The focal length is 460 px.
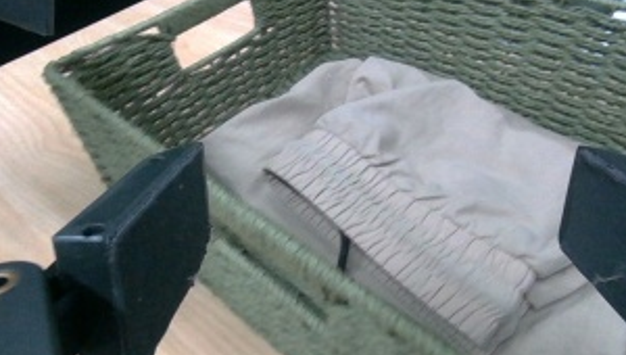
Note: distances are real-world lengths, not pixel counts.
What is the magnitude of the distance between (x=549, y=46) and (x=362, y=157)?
159 millimetres

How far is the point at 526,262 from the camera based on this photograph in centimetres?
23.0

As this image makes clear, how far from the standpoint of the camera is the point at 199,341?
276 mm

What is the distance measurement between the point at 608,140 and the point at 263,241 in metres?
0.28

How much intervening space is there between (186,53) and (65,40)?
18.2 centimetres

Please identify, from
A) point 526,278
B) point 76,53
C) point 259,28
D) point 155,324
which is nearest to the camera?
point 155,324

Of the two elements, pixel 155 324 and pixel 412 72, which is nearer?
pixel 155 324

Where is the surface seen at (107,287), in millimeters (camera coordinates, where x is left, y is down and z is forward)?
(25, 13, 57)

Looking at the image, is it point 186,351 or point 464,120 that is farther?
point 464,120

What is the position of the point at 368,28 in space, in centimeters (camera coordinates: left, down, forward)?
(-5.2, -14.0, 41.4)

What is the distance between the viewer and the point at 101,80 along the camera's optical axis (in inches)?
12.20

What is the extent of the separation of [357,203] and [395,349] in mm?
134

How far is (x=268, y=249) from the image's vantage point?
0.592ft

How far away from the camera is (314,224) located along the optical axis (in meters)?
0.30

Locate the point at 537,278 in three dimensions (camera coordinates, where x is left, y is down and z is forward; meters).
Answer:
(-0.115, 0.052, 0.229)

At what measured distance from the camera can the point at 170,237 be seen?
0.07 m

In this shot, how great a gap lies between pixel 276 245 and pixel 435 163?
180 millimetres

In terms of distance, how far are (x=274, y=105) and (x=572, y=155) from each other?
21.9 centimetres

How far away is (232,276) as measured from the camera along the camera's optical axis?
0.24 metres

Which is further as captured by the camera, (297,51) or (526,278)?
(297,51)

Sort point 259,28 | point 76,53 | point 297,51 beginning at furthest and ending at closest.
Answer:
point 297,51 > point 259,28 > point 76,53

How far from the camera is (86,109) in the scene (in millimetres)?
257

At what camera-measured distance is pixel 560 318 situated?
23.7 centimetres
